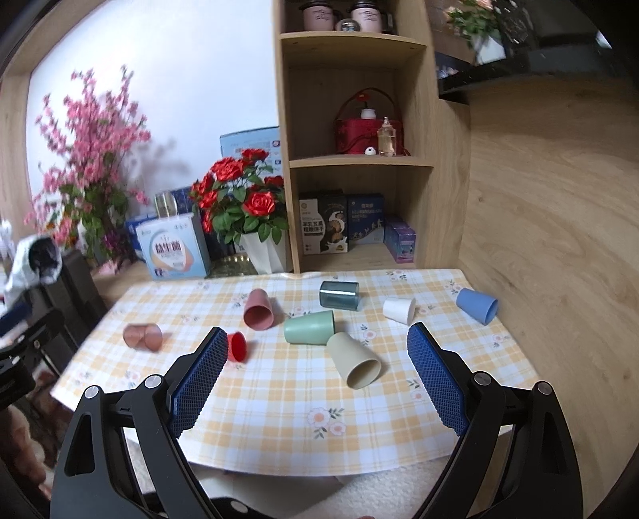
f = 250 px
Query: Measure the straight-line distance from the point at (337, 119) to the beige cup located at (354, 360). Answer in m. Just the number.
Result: 0.815
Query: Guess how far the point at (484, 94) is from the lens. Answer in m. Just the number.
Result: 0.419
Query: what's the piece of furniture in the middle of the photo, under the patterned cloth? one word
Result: table
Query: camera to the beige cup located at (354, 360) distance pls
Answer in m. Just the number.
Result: 0.390
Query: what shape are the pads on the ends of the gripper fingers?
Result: roughly rectangular
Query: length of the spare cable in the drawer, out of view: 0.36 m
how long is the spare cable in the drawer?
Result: 0.36 m
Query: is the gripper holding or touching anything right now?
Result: no, nothing
